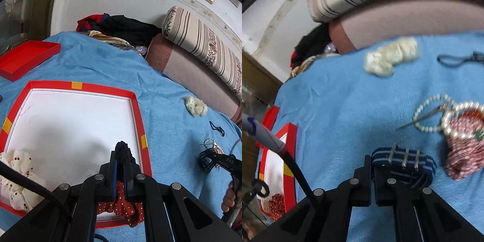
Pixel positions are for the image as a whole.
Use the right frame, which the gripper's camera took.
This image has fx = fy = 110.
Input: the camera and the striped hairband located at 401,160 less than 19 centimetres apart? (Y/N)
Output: Y
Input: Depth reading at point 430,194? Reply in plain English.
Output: It's about 5.5 centimetres away.
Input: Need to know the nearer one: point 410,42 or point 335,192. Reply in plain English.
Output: Point 335,192 is in front.
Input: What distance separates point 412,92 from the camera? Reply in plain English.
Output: Roughly 16.4 centimetres from the viewpoint.
